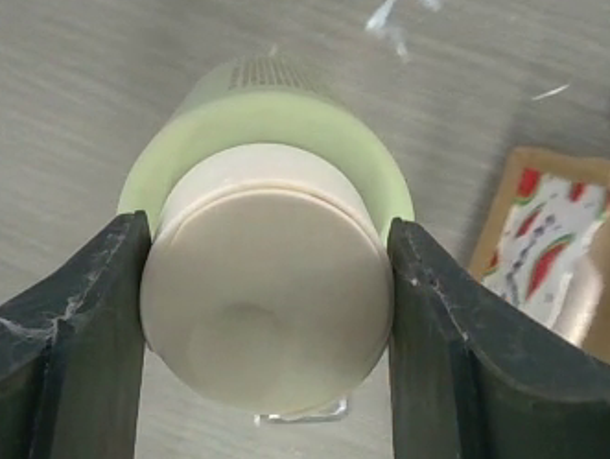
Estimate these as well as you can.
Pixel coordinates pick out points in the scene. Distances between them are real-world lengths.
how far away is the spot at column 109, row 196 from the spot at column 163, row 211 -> About 362 mm
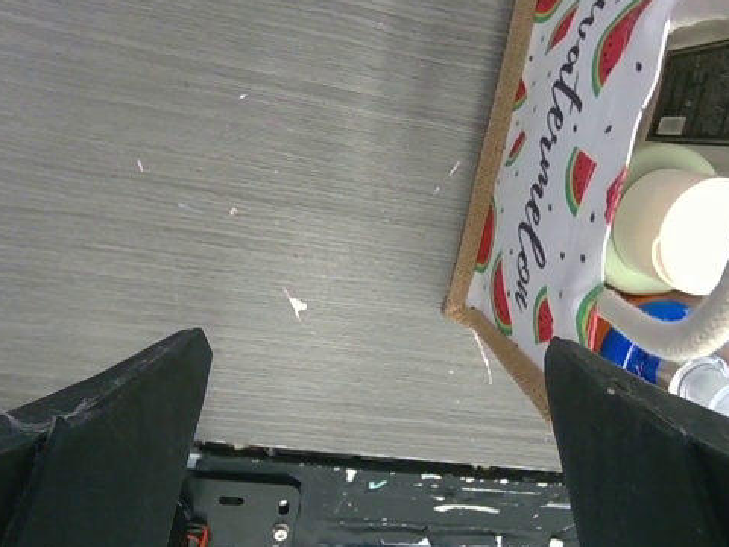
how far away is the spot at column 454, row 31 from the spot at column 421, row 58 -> About 25 mm
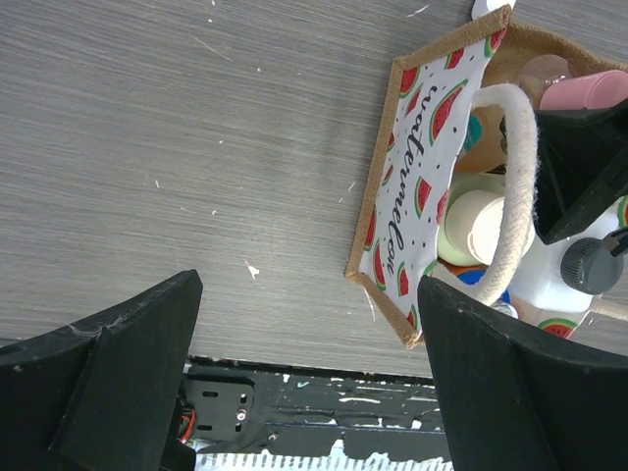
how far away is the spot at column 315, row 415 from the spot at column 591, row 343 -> About 363 mm
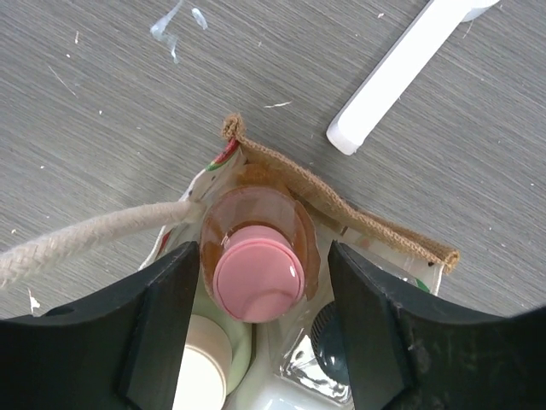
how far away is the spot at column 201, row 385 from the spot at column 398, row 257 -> About 129 mm
